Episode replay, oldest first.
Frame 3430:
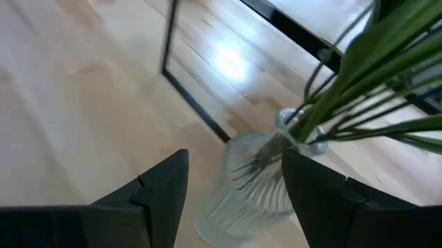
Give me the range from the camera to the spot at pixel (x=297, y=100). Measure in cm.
Around 36.0 cm.
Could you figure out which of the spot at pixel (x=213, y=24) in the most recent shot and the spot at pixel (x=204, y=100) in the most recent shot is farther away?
The spot at pixel (x=213, y=24) in the most recent shot is deeper.
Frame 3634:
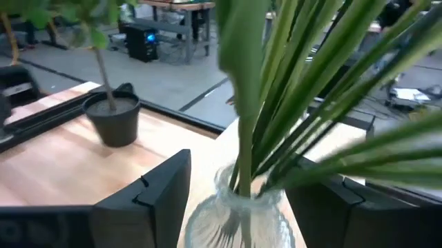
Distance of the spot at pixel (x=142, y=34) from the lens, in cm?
Approximately 337.9 cm.
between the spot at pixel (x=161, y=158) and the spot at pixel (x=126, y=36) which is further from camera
The spot at pixel (x=126, y=36) is further.
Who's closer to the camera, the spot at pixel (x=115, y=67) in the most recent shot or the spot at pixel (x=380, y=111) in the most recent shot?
The spot at pixel (x=380, y=111) in the most recent shot is closest.
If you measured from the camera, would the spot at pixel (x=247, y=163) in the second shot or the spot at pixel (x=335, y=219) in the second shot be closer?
That's the spot at pixel (x=335, y=219) in the second shot.
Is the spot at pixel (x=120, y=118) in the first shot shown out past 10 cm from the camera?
yes
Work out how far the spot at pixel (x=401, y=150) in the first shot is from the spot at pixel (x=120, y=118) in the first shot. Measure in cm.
roughly 41.6 cm
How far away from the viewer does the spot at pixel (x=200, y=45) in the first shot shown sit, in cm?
Somewhere near 37.5 cm.
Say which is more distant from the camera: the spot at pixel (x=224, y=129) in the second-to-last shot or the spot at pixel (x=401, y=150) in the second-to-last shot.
The spot at pixel (x=401, y=150) in the second-to-last shot, I'd say.
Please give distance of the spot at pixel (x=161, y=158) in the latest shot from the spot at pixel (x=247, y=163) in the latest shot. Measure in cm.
I'd say 44.4 cm.
